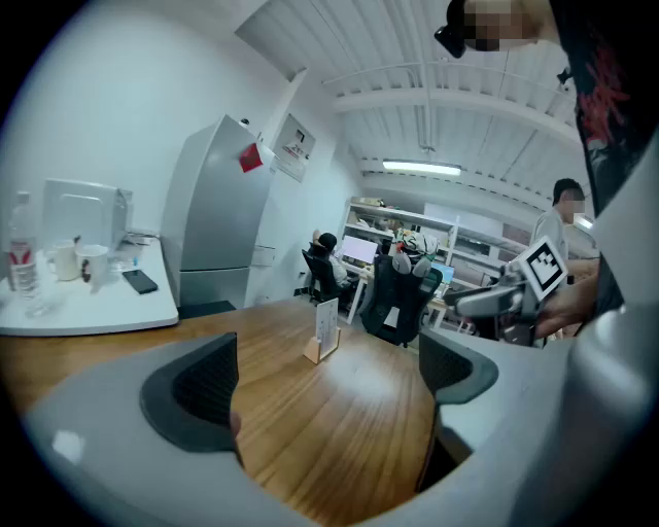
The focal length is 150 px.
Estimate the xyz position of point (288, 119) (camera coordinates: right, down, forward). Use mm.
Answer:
(-417, -1416, 1233)

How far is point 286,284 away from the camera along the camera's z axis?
2.01 metres

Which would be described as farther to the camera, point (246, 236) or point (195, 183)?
point (246, 236)

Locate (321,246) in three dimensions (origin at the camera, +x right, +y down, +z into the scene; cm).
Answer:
(-9.5, -15.1, 175.0)

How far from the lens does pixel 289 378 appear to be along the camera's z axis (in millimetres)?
271

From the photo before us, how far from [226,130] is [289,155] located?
933 mm

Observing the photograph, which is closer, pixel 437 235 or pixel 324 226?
pixel 324 226

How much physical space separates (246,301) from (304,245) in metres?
1.02

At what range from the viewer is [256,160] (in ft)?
2.76

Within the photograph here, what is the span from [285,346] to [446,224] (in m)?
3.02

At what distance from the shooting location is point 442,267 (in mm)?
1720

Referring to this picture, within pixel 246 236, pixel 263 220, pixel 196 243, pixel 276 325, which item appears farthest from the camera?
pixel 263 220

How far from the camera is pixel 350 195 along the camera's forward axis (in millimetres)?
3077

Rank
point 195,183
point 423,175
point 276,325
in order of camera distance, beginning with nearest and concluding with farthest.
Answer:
point 276,325 → point 195,183 → point 423,175

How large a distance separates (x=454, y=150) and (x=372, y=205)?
1738mm

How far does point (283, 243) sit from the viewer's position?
177.3 cm

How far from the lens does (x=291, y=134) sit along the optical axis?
1335 mm

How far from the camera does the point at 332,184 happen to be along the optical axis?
8.033ft

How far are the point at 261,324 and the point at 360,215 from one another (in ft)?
10.52

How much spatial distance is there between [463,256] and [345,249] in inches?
86.56

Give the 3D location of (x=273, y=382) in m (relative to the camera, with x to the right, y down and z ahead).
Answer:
(-0.111, 0.240, 0.249)

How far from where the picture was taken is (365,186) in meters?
3.40

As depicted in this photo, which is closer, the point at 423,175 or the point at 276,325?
the point at 276,325
